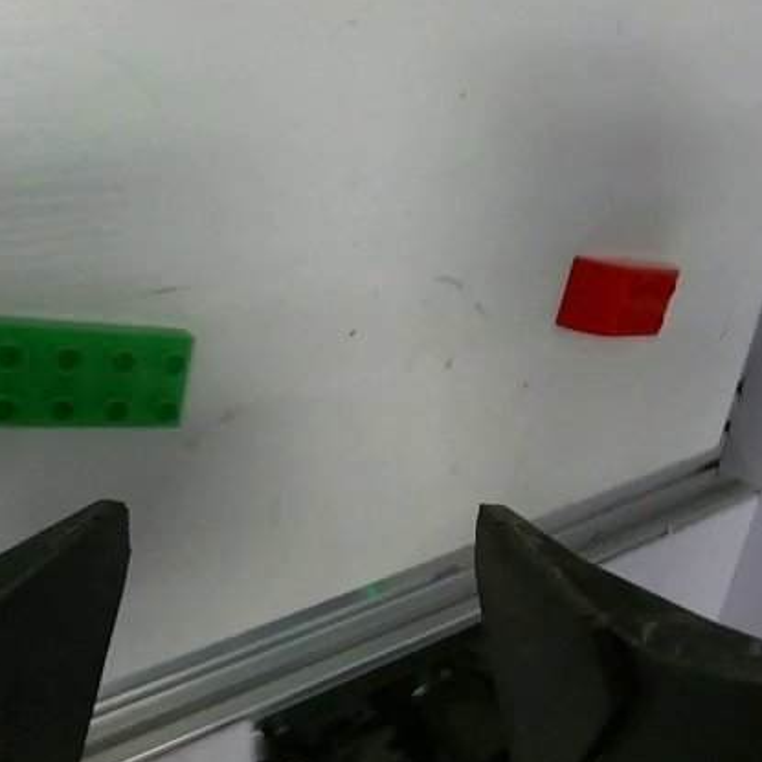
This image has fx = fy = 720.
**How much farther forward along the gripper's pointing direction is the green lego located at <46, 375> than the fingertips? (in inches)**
2.6 in

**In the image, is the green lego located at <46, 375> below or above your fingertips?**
above

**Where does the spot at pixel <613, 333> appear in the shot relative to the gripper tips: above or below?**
above

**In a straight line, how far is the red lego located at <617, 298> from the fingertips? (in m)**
0.227 m

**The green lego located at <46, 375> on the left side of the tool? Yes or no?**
yes

